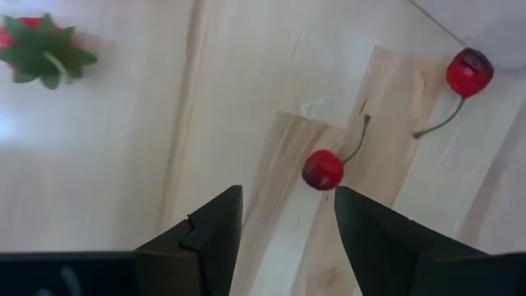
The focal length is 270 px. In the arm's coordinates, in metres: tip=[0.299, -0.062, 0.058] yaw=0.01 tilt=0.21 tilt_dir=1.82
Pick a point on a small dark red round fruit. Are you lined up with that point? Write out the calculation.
Small dark red round fruit: at (322, 172)
Going straight down, the gripper lands at: (286, 168)
Gap right in the image ≈ 0.020 m
Gap up in the image ≈ 0.002 m
Image right, in the arm's axes = (cos(yaw), sin(yaw)) = (cos(0.01), sin(0.01)) = (1.000, 0.010)
Image up, in the arm's axes = (-sin(yaw), cos(yaw)) = (-0.010, 1.000)
Move = gap right × image right + gap up × image up = 0.020 × (1.000, 0.010) + 0.002 × (-0.010, 1.000) = (0.020, 0.002) m
New position = tip + move = (0.299, -0.062) + (0.020, 0.002) = (0.319, -0.060) m
Length of the move = √(0.020² + 0.002²) = 0.02010 m
Lined up (within 0.02 m)? 0.02010 ≥ 0.02, so no
